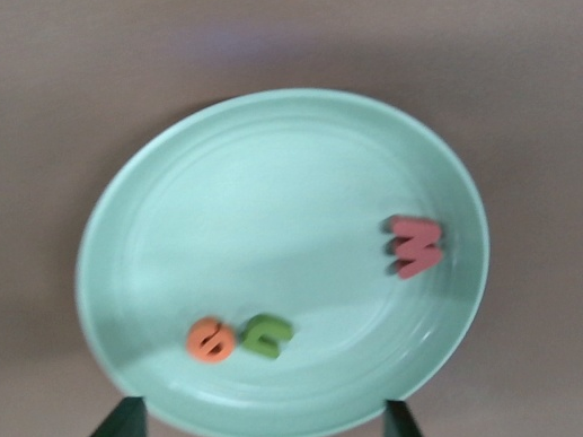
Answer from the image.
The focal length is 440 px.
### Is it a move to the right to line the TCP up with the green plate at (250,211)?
nope

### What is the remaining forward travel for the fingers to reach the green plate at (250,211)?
The green plate at (250,211) is 0.057 metres ahead.

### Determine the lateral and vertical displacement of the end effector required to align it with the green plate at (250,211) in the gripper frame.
It's 0.011 metres left and 0.074 metres up.

